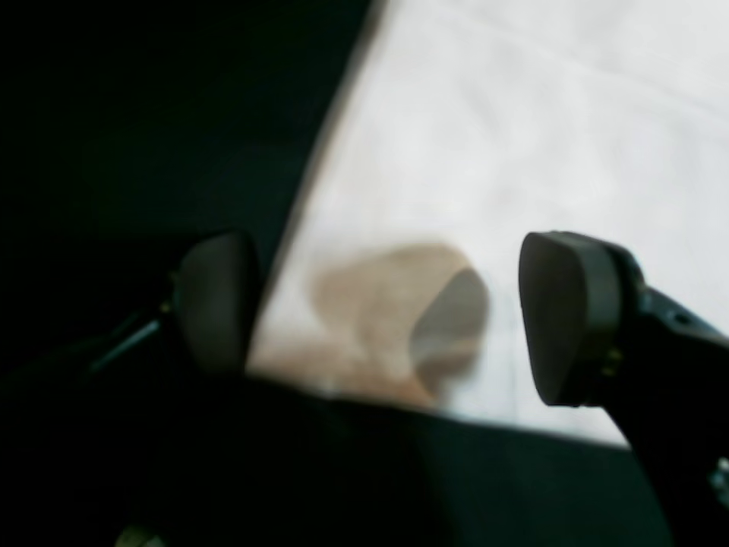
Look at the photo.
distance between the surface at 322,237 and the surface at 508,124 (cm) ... 7.6
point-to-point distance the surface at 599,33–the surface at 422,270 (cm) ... 11.8
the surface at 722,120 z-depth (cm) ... 14.7
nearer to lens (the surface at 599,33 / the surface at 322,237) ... surface at 322,237
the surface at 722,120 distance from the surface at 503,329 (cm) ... 12.4
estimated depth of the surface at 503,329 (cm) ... 12.5
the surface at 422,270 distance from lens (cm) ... 12.8
